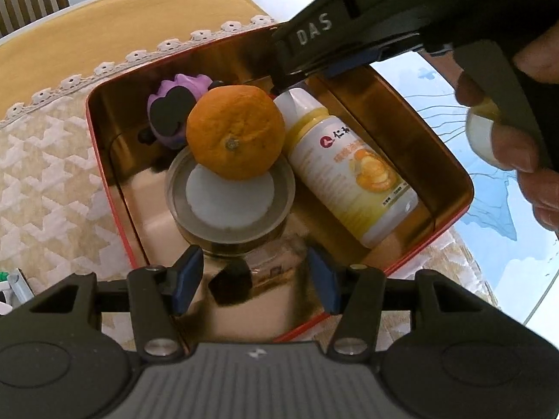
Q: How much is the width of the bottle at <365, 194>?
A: 0.04 m
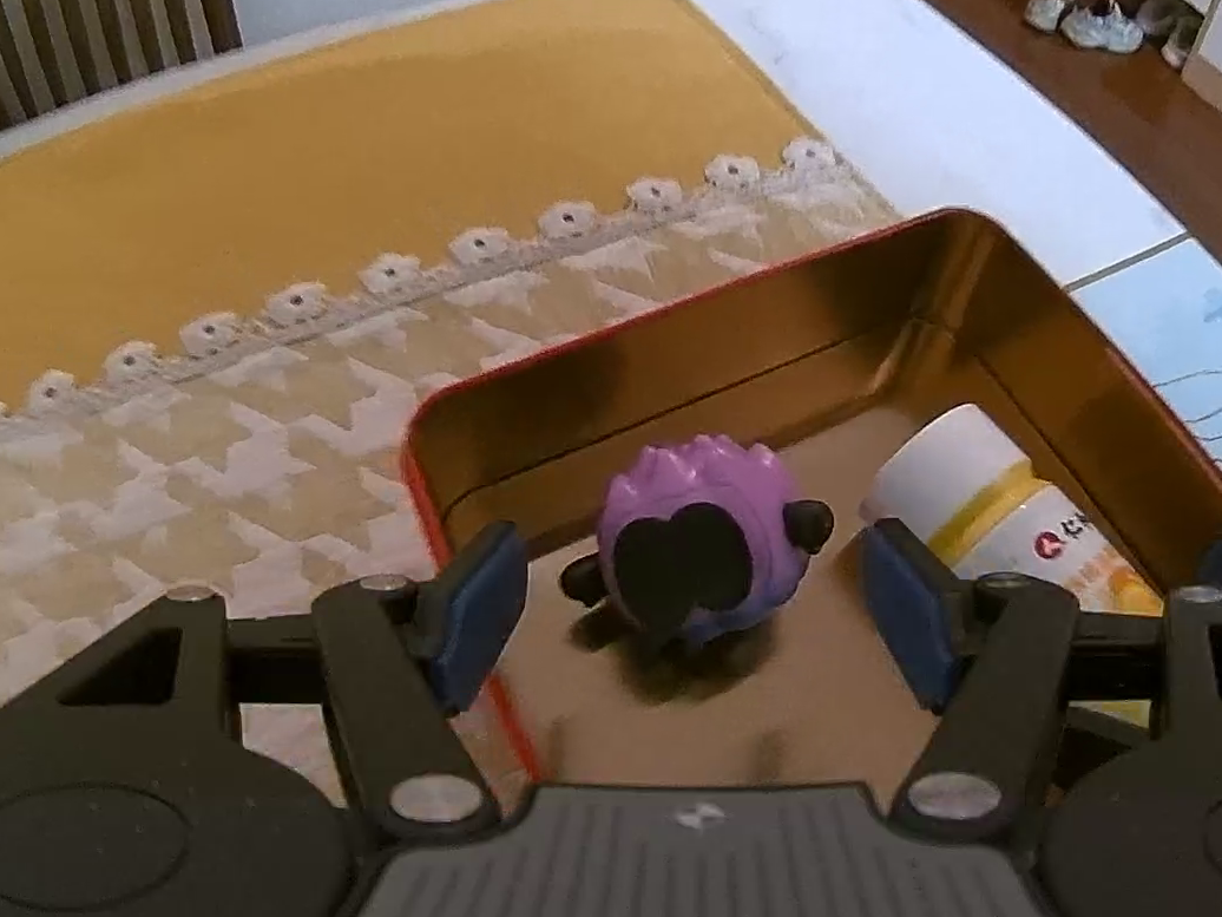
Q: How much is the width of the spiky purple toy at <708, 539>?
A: 0.05 m
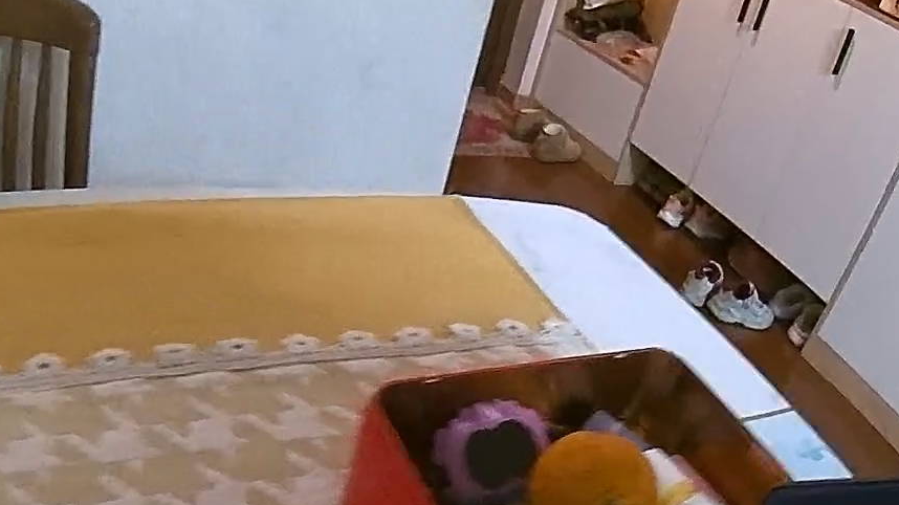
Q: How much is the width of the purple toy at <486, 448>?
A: 0.05 m
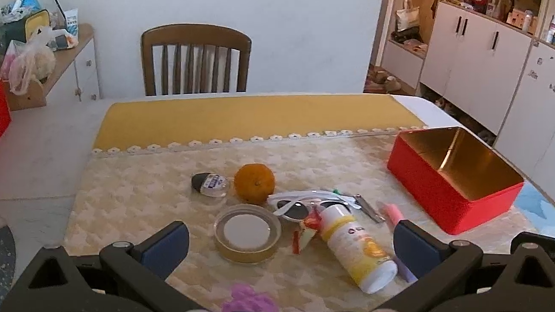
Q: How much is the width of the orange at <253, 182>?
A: 0.05 m
